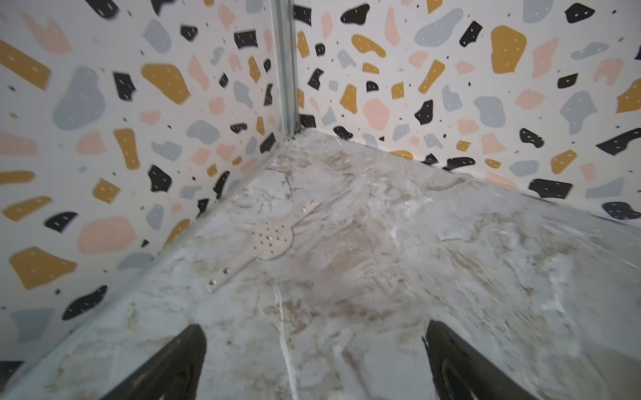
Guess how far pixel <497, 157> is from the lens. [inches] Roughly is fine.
I'd say 16 in.

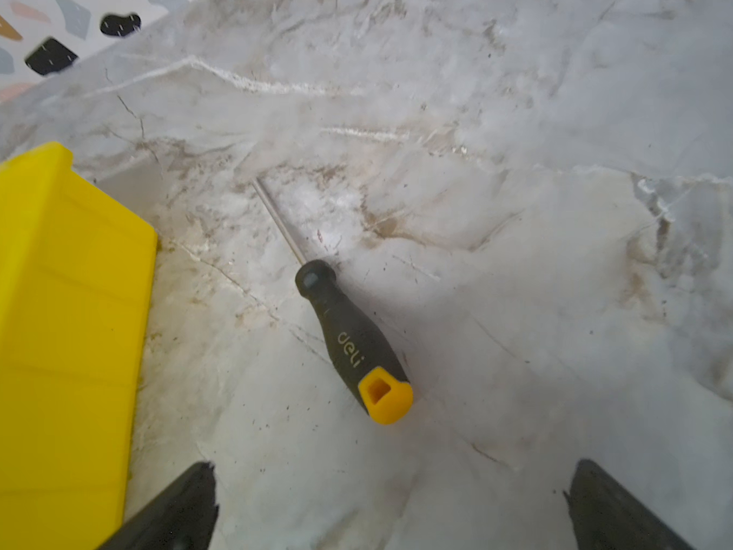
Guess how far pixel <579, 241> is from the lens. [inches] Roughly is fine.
I'd say 6 in.

